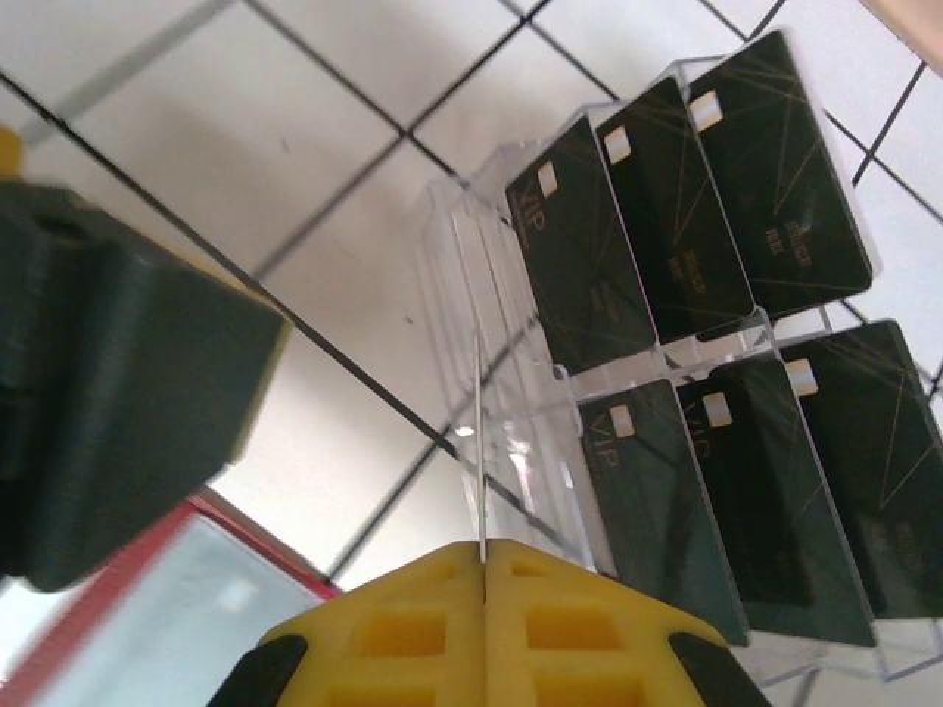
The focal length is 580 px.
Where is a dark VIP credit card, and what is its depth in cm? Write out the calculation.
Position in the image: (594, 315)
Edges: (544, 152), (608, 360)
Span in pixels = sqrt((608 - 544)**2 + (360 - 152)**2) = 218 px
True span ~ 8.3 cm
Depth = focal length * true span / span in pixels = 580 * 8.3 / 218 = 22.1 cm
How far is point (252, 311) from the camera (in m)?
0.098
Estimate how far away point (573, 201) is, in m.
0.211
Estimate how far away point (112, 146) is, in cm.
23.3
